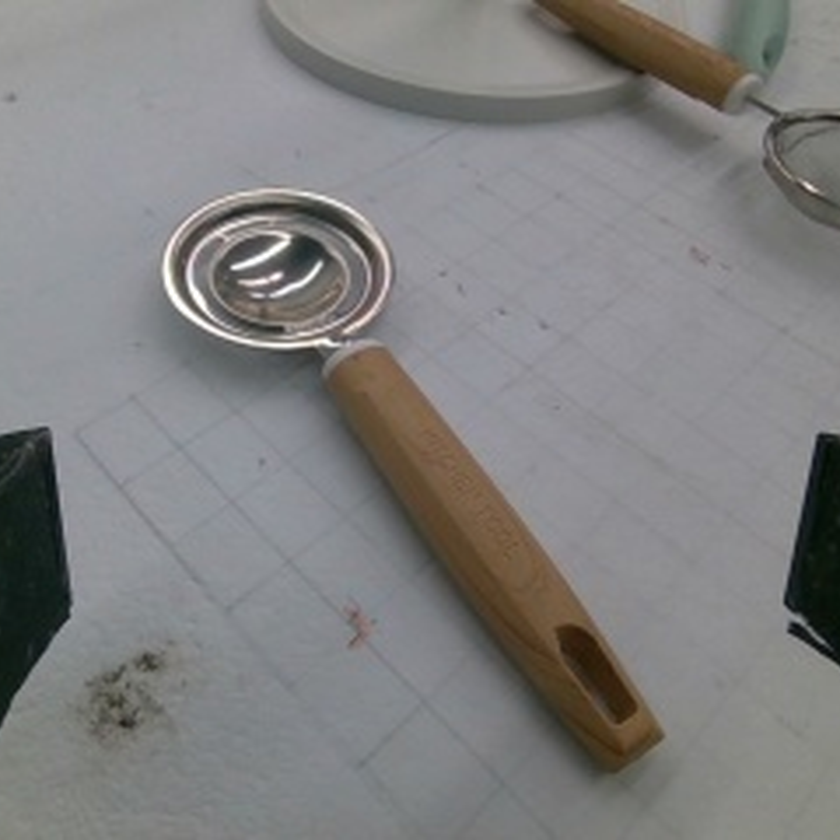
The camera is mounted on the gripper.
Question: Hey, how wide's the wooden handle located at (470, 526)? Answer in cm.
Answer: I'd put it at 2 centimetres.

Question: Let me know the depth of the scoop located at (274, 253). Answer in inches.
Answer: 10 inches.

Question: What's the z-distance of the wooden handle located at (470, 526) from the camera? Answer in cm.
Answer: 18 centimetres from the camera.

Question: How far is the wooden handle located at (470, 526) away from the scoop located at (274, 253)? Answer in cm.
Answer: About 11 centimetres apart.

